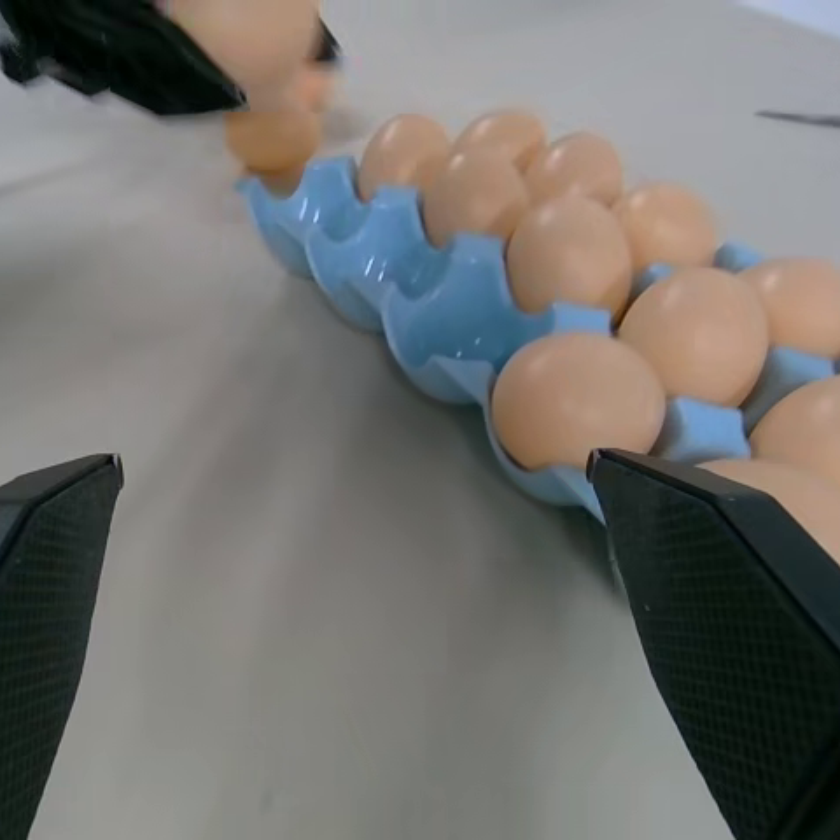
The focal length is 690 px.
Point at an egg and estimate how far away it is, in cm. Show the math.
Position in the image: (573, 394)
Edges: (492, 403), (663, 397)
Size in pixels = √((663 - 492)² + (403 - 397)²) = 171 px
Physical size ≈ 4.3 cm
Distance = focal length · physical size / size in pixels = 690 · 4.3 / 171 = 17.4 cm
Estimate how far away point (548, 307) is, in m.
0.213
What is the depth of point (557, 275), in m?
0.218
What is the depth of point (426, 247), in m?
0.250
